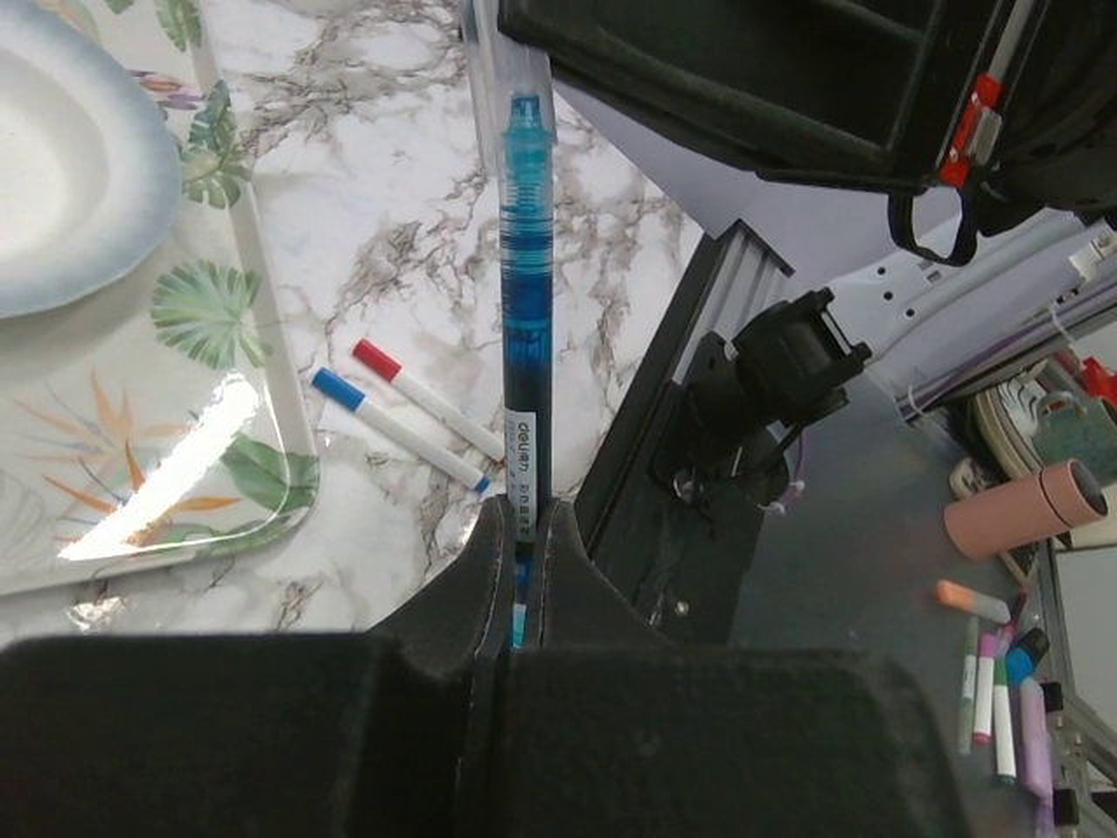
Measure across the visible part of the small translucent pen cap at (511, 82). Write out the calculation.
Real span ~ 1.3 cm
Endpoints: (472, 88), (549, 78)
Apparent span = sqrt((549 - 472)**2 + (88 - 78)**2) = 78 px
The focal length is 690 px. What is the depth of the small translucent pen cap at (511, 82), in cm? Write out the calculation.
Depth = focal length * real span / apparent span = 690 * 1.3 / 78 = 11.5 cm
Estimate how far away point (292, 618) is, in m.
0.337
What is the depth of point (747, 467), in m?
0.589
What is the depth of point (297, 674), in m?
0.033
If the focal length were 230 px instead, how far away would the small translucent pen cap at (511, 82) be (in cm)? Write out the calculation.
Depth = focal length * real span / apparent span = 230 * 1.3 / 78 = 3.8 cm
